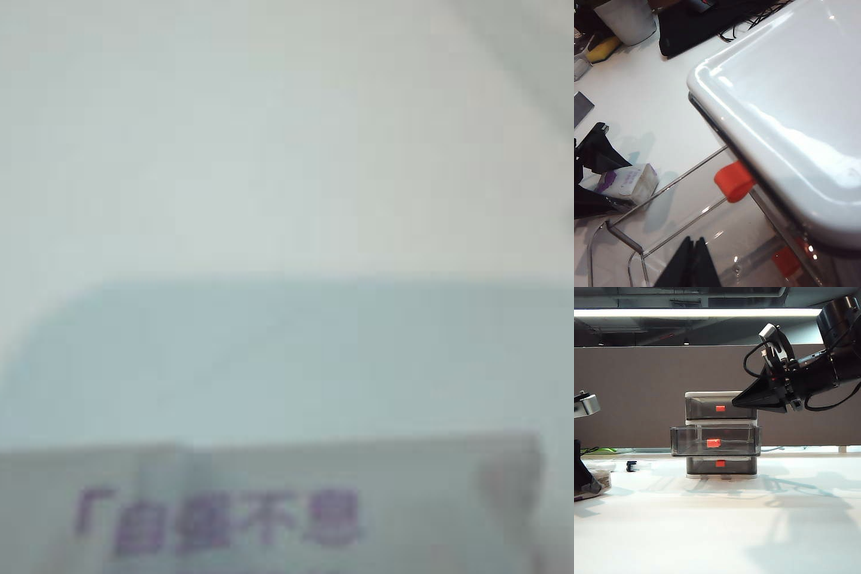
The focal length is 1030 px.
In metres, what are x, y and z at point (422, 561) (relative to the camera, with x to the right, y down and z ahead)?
(0.011, 0.023, 0.085)

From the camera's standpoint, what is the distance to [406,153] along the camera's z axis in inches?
5.47

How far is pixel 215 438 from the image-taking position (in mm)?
124

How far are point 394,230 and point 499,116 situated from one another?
2.3 centimetres

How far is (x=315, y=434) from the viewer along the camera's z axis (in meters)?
0.124

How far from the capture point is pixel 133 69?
0.144 metres

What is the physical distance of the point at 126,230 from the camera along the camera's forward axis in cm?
13.5

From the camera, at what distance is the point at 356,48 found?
0.478 feet

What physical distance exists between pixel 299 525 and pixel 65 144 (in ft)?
0.238

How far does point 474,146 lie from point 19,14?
0.218 feet

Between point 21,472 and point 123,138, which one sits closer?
point 21,472

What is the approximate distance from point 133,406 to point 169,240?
0.072ft

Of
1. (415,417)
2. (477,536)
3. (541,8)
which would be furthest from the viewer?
(541,8)

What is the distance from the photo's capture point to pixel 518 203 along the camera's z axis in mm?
136

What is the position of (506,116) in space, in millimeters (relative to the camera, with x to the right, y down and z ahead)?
(31, -24, 141)

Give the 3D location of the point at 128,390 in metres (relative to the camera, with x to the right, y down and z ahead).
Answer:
(-0.019, 0.012, 0.127)

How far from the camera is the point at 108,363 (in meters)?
0.128

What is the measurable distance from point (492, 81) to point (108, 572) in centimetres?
8.9

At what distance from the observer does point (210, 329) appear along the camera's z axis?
129 mm

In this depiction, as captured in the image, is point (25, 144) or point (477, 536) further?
point (25, 144)

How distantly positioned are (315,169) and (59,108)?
35mm

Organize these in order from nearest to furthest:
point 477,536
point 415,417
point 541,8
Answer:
point 477,536, point 415,417, point 541,8

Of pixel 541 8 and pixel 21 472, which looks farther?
pixel 541 8
